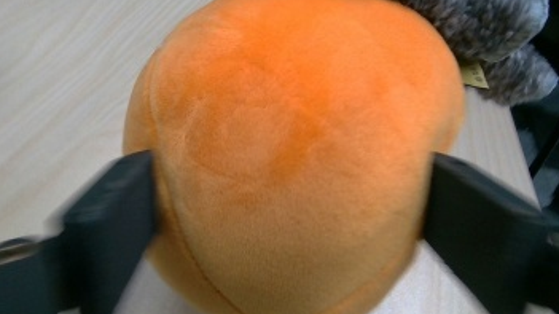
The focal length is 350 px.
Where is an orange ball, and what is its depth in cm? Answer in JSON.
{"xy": [292, 139], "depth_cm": 7.6}
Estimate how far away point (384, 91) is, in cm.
7.8
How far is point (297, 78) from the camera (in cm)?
7.8
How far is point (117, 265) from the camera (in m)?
0.064
